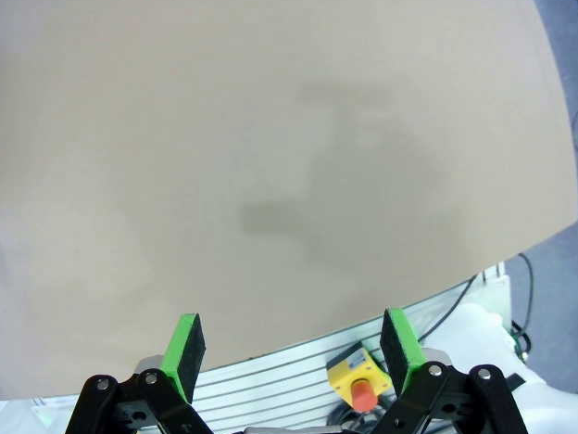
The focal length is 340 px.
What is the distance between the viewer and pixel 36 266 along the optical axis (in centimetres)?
32.6

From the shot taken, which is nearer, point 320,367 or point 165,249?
point 165,249

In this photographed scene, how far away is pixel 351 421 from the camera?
20.71 inches

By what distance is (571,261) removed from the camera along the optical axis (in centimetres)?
133.4

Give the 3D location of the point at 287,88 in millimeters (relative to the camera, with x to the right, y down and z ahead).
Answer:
(-1, -117, 292)

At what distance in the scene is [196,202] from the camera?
31.4 centimetres

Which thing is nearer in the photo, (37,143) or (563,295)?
(37,143)

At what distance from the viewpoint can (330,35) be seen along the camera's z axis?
0.921 feet

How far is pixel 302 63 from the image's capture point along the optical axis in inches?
11.29

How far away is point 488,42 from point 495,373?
1.122 feet

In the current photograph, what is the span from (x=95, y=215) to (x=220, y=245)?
14.0 cm

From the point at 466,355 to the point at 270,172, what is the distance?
369mm

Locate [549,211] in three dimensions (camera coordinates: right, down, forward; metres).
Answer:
(0.324, -0.008, 0.328)

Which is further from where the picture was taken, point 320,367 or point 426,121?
point 320,367

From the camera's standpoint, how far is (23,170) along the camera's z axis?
298 millimetres

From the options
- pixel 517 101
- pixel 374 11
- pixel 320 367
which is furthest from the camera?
pixel 320 367

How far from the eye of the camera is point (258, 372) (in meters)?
0.53

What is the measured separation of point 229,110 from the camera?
295mm

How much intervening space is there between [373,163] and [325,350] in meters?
0.34

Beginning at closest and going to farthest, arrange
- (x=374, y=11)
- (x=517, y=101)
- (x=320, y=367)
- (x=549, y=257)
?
(x=374, y=11) → (x=517, y=101) → (x=320, y=367) → (x=549, y=257)

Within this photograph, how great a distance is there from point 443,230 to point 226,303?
0.24 meters

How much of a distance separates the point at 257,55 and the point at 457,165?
22.5 centimetres

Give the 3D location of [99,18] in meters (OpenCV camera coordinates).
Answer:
(-0.195, -0.207, 0.265)
